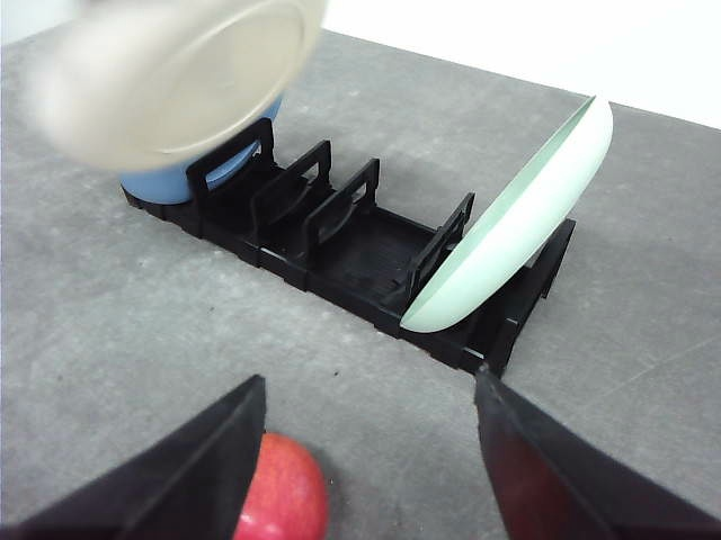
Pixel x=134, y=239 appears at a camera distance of 48.0 centimeters.
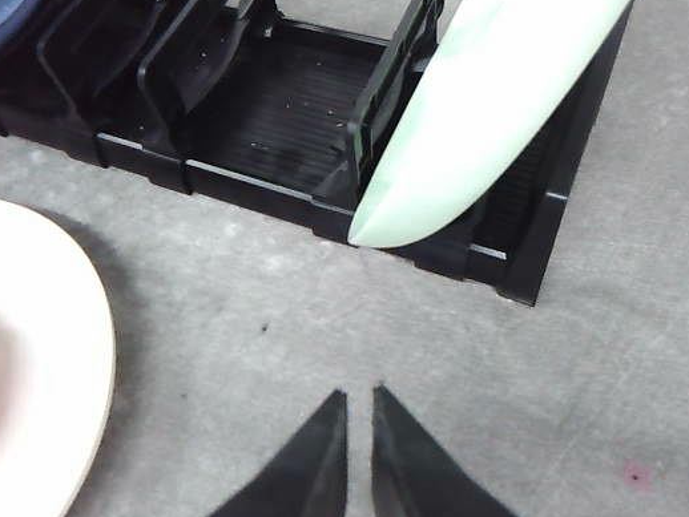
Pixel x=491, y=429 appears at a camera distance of 23.4 centimeters.
